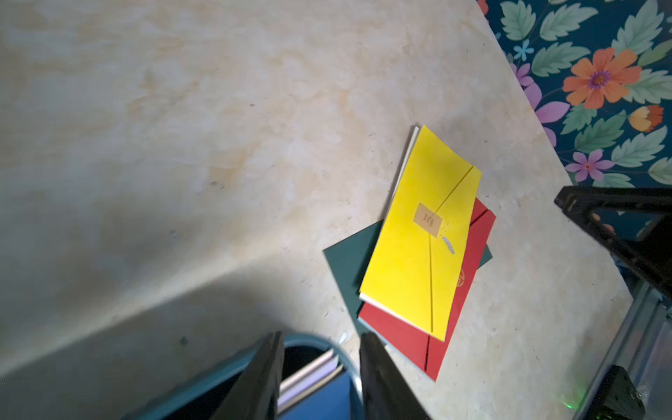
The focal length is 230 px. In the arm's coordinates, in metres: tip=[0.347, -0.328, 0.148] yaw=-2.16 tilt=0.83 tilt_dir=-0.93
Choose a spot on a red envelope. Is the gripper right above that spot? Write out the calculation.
Red envelope: pixel (418, 346)
Where the gripper would land: (276, 313)
Offset right in the picture ≈ 0.154 m
Offset up in the picture ≈ -0.036 m
Picture right, in the arm's axes = (cos(yaw), sin(yaw)) = (cos(-2.16), sin(-2.16)) = (-0.556, -0.831)
Picture up, in the arm's axes = (-sin(yaw), cos(yaw)) = (0.831, -0.556)
Move = offset right × picture right + offset up × picture up = 0.154 × (-0.556, -0.831) + (-0.036) × (0.831, -0.556) = (-0.116, -0.108) m
Goal = tip + move = (0.347, -0.328) + (-0.116, -0.108) = (0.231, -0.436) m
Distance to move = √((-0.116)² + (-0.108)²) = 0.158 m
Lined up (within 0.02 m)? 0.158 ≥ 0.02, so no
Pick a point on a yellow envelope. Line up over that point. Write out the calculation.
Yellow envelope: pixel (409, 283)
Where the gripper would land: (276, 313)
Offset right in the picture ≈ 0.143 m
Offset up in the picture ≈ 0.024 m
Picture right, in the arm's axes = (cos(yaw), sin(yaw)) = (cos(-2.16), sin(-2.16)) = (-0.556, -0.831)
Picture up, in the arm's axes = (-sin(yaw), cos(yaw)) = (0.831, -0.556)
Move = offset right × picture right + offset up × picture up = 0.143 × (-0.556, -0.831) + 0.024 × (0.831, -0.556) = (-0.060, -0.132) m
Goal = tip + move = (0.347, -0.328) + (-0.060, -0.132) = (0.287, -0.460) m
Distance to move = √((-0.060)² + (-0.132)²) = 0.145 m
Lined up before moving (within 0.02 m)? 0.145 ≥ 0.02, so no
